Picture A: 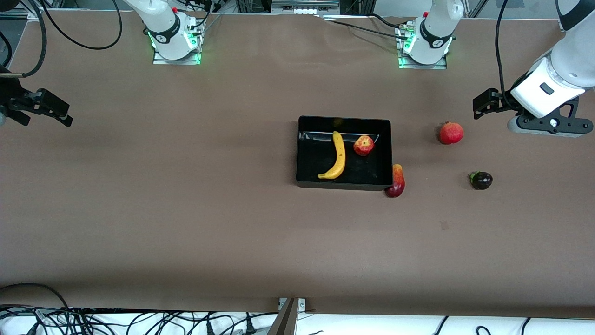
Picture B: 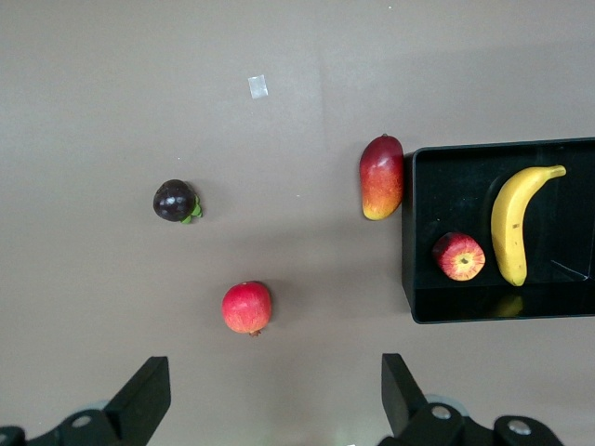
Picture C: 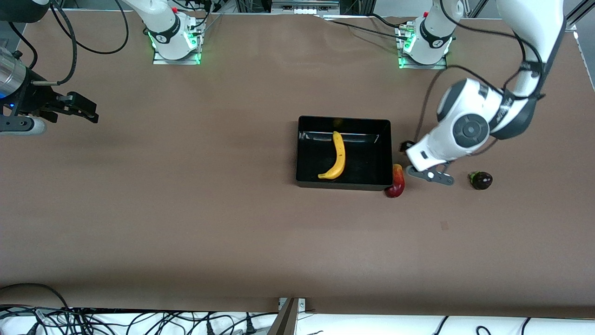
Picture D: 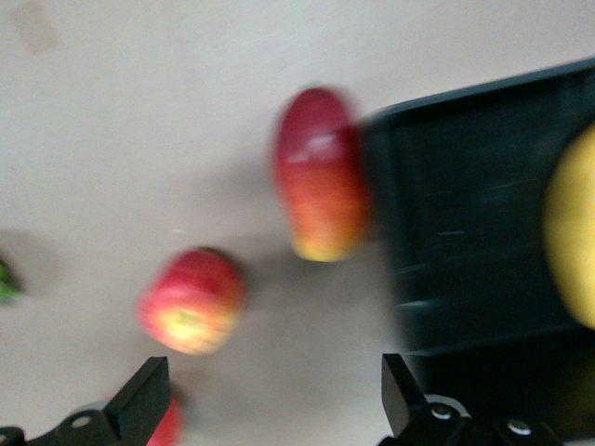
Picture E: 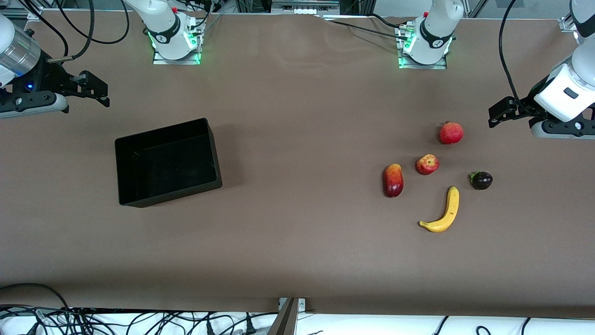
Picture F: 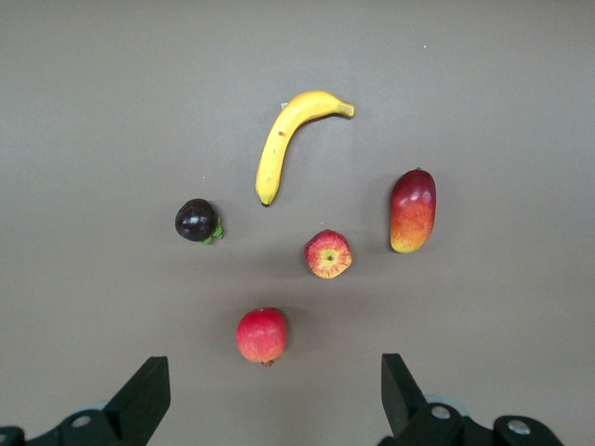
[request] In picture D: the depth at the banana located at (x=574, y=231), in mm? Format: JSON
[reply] {"answer_mm": 269}
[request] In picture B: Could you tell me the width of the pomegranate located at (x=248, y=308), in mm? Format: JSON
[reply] {"answer_mm": 76}
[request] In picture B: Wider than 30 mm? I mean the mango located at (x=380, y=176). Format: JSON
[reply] {"answer": true}
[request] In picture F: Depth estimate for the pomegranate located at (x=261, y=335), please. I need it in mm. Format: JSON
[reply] {"answer_mm": 516}
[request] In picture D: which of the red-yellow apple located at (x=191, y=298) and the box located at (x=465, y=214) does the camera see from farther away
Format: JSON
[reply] {"answer": "box"}
